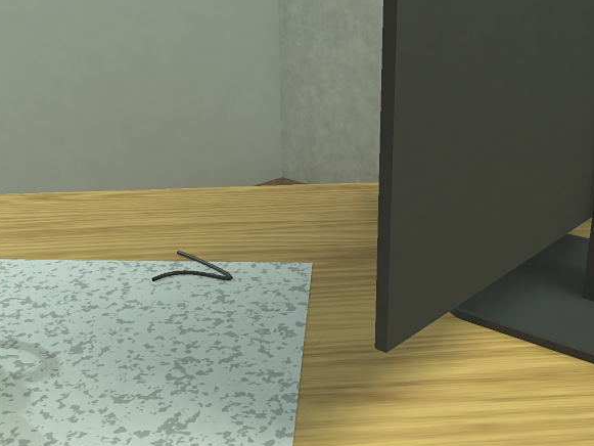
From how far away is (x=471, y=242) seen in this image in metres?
0.470

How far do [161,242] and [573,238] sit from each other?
16.32 inches

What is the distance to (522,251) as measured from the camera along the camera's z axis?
20.91 inches

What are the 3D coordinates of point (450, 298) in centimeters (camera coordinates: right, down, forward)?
(9.2, 4.5, 46.5)

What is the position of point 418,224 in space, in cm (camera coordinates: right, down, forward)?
(6.6, 0.1, 41.8)

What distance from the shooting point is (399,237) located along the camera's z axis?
406 millimetres

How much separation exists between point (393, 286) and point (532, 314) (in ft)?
0.808

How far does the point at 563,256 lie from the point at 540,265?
0.115ft

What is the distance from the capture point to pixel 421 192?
0.413m

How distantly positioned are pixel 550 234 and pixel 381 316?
0.205m

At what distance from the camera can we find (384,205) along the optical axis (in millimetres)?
396

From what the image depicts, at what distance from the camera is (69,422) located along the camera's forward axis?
0.501 m

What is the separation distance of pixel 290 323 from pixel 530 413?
20.3 cm

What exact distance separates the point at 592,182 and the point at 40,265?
1.648 feet

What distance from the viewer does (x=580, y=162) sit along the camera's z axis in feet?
1.886

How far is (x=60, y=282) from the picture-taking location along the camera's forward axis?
2.318 feet

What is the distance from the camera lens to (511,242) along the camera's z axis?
0.514 metres

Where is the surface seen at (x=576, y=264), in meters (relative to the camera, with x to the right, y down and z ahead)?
(0.255, 0.038, 0.706)
